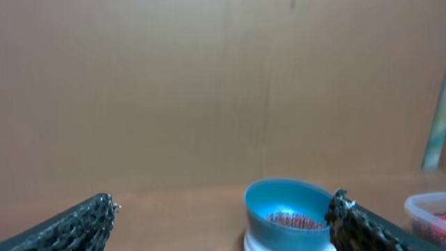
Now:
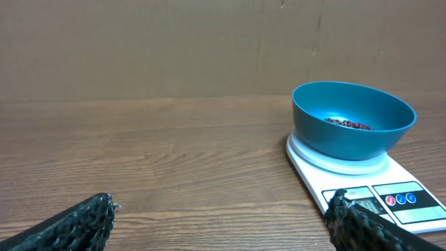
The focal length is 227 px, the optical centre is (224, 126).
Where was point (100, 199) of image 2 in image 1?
on the gripper
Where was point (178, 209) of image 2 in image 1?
out of view
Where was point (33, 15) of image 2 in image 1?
[3, 118]
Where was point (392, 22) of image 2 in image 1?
[322, 124]
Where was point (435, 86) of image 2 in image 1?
[366, 173]
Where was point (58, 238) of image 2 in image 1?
on the gripper
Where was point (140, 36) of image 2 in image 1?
[108, 136]
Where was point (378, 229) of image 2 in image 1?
on the gripper
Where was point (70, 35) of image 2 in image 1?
[37, 135]
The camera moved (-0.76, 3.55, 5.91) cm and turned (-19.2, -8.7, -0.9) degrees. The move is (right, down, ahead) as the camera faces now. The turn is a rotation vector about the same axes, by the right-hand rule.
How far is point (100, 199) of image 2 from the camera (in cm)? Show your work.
Same point in image 1: it moves with the camera, so can't triangulate
Depth ~ 8.8 cm
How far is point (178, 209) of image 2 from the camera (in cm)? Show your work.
Same point in image 1: out of view, so can't triangulate
Depth ~ 29.2 cm
